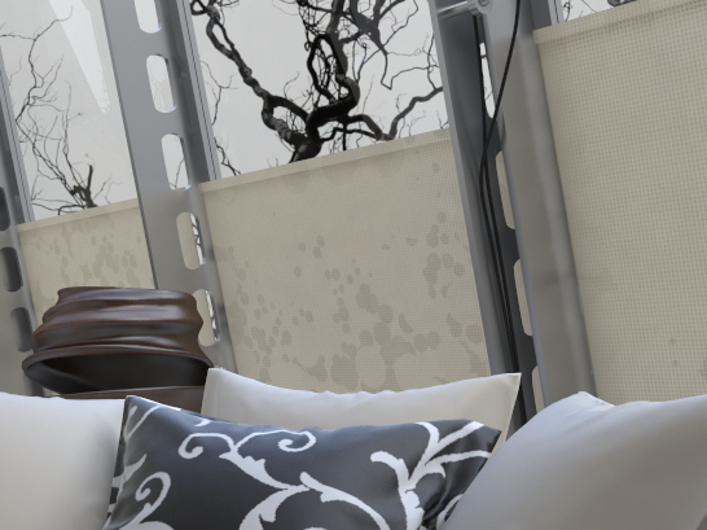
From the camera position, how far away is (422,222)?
3498mm

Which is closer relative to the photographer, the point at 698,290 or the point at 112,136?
the point at 698,290

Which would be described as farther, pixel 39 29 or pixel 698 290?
pixel 39 29

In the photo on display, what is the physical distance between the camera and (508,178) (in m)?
3.05

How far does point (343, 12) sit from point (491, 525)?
260cm

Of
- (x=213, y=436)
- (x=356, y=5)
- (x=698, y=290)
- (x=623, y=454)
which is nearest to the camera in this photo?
(x=623, y=454)

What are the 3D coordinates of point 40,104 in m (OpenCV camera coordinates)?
(-1.42, -0.73, 5.17)

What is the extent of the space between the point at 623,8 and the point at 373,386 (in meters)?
1.50

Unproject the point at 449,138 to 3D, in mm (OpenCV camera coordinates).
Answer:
(275, -364, 3344)

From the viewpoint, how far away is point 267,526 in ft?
4.74

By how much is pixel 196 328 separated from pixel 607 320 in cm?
115

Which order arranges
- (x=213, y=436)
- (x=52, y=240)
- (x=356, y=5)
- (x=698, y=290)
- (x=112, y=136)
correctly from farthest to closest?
(x=52, y=240)
(x=112, y=136)
(x=356, y=5)
(x=698, y=290)
(x=213, y=436)

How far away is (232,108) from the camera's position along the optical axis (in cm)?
417

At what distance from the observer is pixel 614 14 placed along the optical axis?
2893 mm

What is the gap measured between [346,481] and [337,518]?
6cm

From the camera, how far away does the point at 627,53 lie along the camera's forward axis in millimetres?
2900

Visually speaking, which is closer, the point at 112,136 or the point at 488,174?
the point at 488,174

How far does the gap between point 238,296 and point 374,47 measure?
112cm

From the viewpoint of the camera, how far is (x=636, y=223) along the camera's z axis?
297 centimetres

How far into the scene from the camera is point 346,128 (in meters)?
3.76

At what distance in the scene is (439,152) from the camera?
340cm

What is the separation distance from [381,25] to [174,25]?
41.6 inches

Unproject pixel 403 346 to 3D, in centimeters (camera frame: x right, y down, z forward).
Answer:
(16, 26, 366)
